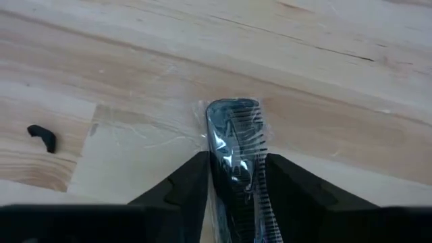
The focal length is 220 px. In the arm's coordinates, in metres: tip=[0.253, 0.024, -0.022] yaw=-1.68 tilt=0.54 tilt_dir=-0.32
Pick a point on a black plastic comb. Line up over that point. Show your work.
Black plastic comb: at (235, 152)
Where the gripper would land: (237, 159)
Error right in the picture ≈ -0.002 m
Error up in the picture ≈ 0.004 m
Picture right, in the arm's axes = (cos(yaw), sin(yaw)) = (cos(-1.68), sin(-1.68)) = (-0.109, -0.994)
Picture up, in the arm's axes = (-sin(yaw), cos(yaw)) = (0.994, -0.109)
Move = error right * picture right + error up * picture up = -0.002 * (-0.109, -0.994) + 0.004 * (0.994, -0.109) = (0.004, 0.002) m
New position = tip + move = (0.253, 0.024) + (0.004, 0.002) = (0.257, 0.026) m
Distance to move = sqrt(0.004^2 + 0.002^2) = 0.004 m
Lined up to begin with (within 0.02 m)? 0.004 < 0.02, so yes
